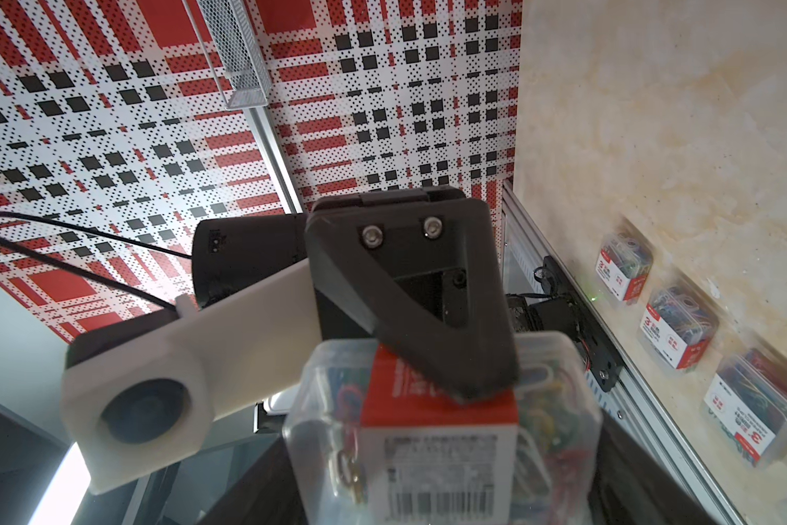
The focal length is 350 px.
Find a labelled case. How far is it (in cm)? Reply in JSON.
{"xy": [758, 400], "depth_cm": 24.3}
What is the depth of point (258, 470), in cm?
7.2
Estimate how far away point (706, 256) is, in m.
0.289
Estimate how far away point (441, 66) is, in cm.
58.9
